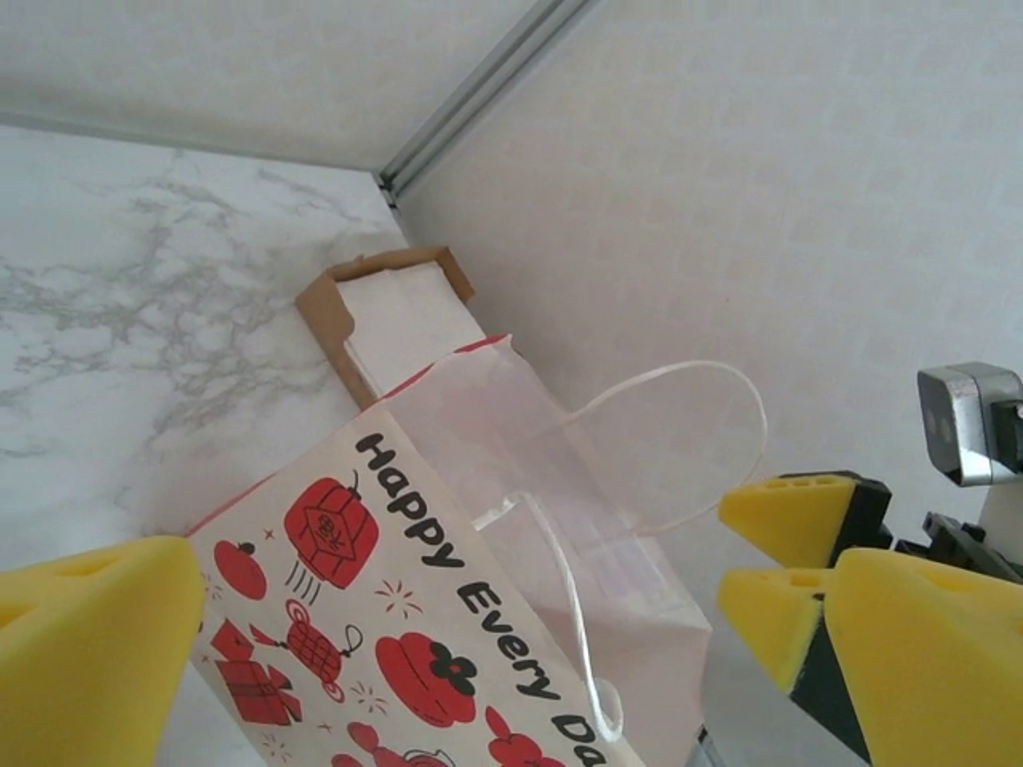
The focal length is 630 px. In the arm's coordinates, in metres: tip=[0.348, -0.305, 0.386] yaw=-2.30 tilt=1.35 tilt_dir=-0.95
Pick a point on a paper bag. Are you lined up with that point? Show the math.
Paper bag: pixel (344, 615)
Where the gripper would land if it went straight down: below the picture
Gap right in the picture: about 0.085 m
Gap up in the picture: about 0.075 m
Picture right, in the arm's axes = (cos(yaw), sin(yaw)) = (cos(-2.30), sin(-2.30)) = (-0.666, -0.746)
Picture up, in the arm's axes = (-sin(yaw), cos(yaw)) = (0.746, -0.666)
Move = gap right * picture right + gap up * picture up = 0.085 * (-0.666, -0.746) + 0.075 * (0.746, -0.666) = (-0.001, -0.113) m
New position = tip + move = (0.348, -0.305) + (-0.001, -0.113) = (0.347, -0.418) m
Length of the move = sqrt((-0.001)^2 + (-0.113)^2) = 0.113 m
Lined up (within 0.02 m)? 0.113 >= 0.02, so no
